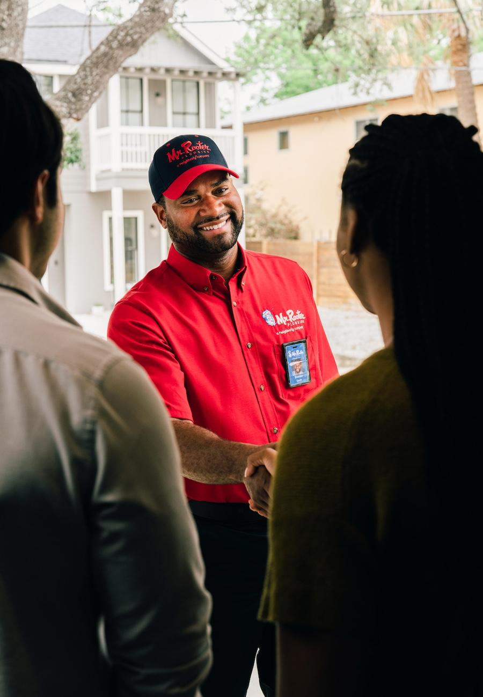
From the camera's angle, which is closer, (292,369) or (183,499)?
(183,499)

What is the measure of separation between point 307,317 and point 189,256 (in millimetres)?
382

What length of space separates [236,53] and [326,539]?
89.0 ft

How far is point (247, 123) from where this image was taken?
76.9 ft

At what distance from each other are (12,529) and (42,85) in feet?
49.9

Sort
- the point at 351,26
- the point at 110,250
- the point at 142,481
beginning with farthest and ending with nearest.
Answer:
the point at 110,250
the point at 351,26
the point at 142,481

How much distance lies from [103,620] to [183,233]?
4.85ft

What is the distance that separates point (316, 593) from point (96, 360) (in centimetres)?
37

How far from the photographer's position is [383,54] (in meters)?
12.5

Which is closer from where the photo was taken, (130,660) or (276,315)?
(130,660)

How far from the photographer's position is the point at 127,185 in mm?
15375

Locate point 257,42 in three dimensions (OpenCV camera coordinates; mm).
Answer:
(289, -5589, 15094)

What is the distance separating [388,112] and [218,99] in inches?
177

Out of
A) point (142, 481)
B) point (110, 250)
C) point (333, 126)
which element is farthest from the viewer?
point (333, 126)

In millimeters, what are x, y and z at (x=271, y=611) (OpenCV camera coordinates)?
(36, 317, 993)

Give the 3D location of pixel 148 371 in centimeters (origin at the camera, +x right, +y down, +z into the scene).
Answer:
(-23, 6, 209)

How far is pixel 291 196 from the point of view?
2266 centimetres

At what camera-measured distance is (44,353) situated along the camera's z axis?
0.97 metres

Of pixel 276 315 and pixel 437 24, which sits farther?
pixel 437 24

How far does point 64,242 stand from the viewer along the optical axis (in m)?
16.7

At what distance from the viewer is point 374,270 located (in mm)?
1050

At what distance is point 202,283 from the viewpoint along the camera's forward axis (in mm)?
2293

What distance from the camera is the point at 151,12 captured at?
24.1 ft
